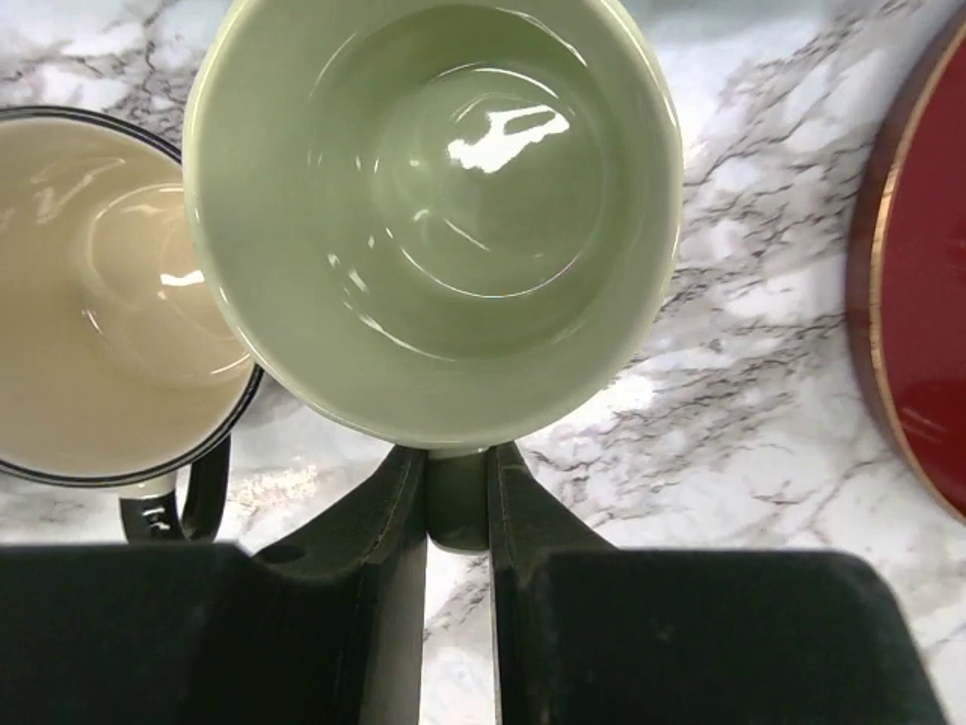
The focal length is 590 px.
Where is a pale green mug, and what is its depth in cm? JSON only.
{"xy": [433, 188], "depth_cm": 17.2}
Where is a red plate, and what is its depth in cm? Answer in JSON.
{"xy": [907, 249], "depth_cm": 26.1}
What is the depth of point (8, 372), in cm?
15.5
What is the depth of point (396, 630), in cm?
7.9
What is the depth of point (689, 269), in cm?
25.1
